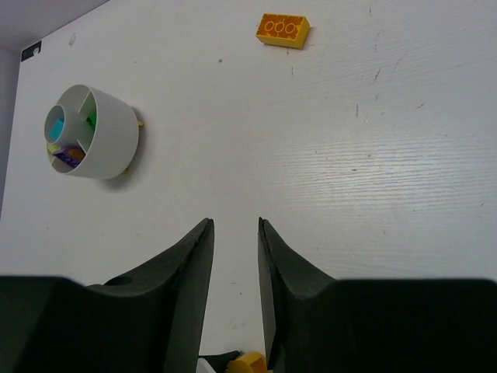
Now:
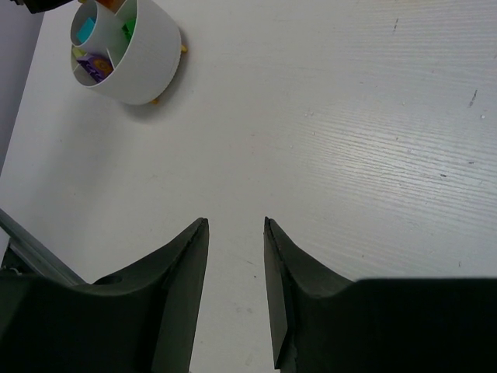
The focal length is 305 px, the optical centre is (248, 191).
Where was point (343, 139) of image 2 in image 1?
[278, 163]
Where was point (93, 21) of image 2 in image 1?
[62, 121]
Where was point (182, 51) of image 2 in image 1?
[140, 126]
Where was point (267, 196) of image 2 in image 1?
[233, 223]
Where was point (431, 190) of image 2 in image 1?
[349, 183]
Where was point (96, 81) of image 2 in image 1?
[72, 167]
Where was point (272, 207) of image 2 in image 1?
[239, 231]
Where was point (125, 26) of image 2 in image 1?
[88, 118]
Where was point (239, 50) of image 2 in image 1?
[185, 115]
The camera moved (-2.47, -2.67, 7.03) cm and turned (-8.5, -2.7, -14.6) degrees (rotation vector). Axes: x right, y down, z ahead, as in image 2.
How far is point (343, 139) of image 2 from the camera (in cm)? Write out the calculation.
In image 1: (278, 163)
Lens distortion: small
With the camera's turn undone = (278, 163) rotated by (8.5, 2.7, 14.6) degrees = (305, 127)
Shift in x = 305 - 343 = -38 px
Pixels from centre = 305 - 248 = 57 px
Depth = (focal length · move right - pixels from centre · move ahead) / shift = (305 · (-2.47) - 57 · 7.03) / (-38) = (-753.35 - 400.71) / (-38) = -1154.06 / (-38) = 30.4 cm
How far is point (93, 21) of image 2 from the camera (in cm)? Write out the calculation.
In image 1: (62, 121)
Lens distortion: small
With the camera's turn undone = (62, 121) rotated by (8.5, 2.7, 14.6) degrees = (101, 29)
Shift in x = 101 - 93 = 8 px, too small to triangulate
Depth by eye ≈ 38.7 cm
